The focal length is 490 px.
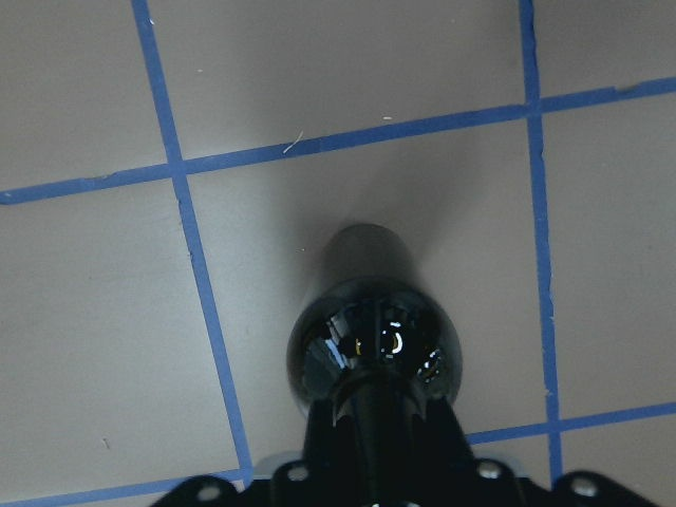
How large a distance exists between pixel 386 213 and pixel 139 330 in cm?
19.7

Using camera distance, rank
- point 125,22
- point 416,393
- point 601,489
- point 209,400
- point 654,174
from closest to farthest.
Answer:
1. point 601,489
2. point 416,393
3. point 125,22
4. point 654,174
5. point 209,400

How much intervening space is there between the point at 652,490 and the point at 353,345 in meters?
0.354

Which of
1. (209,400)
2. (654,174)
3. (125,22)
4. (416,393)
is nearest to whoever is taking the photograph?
(416,393)

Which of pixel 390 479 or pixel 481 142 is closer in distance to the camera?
pixel 390 479

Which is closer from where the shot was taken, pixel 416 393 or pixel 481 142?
pixel 416 393

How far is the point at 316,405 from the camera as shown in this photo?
0.155 metres

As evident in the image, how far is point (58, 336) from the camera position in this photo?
0.357 metres

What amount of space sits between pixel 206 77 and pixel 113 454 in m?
0.293

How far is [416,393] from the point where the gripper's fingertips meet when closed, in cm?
2.0

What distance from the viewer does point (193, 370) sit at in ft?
1.195

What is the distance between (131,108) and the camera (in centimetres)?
32.1

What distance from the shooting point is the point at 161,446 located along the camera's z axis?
379 millimetres

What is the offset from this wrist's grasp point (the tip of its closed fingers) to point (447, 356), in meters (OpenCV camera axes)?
(0.031, -0.016, 0.039)

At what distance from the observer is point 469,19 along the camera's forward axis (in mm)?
310

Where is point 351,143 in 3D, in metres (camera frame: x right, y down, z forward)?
(0.006, -0.073, 0.327)

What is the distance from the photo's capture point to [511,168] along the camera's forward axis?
1.088ft

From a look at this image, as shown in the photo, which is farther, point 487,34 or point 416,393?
point 487,34

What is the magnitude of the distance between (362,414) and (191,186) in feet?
0.761

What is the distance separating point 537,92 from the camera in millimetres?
320

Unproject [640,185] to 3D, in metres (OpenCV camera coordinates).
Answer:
(0.205, -0.046, 0.335)

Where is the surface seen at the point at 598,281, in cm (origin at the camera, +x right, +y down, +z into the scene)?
(18.4, 2.1, 35.0)

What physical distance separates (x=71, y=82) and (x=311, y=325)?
0.244 m

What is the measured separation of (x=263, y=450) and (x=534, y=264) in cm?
24.8

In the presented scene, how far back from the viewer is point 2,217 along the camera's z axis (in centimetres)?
33.6

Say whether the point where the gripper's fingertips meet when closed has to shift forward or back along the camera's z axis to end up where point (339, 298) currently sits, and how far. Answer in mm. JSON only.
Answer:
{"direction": "forward", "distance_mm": 45}

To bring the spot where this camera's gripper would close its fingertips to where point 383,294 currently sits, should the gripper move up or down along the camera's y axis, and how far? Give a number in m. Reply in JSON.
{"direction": "up", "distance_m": 0.041}
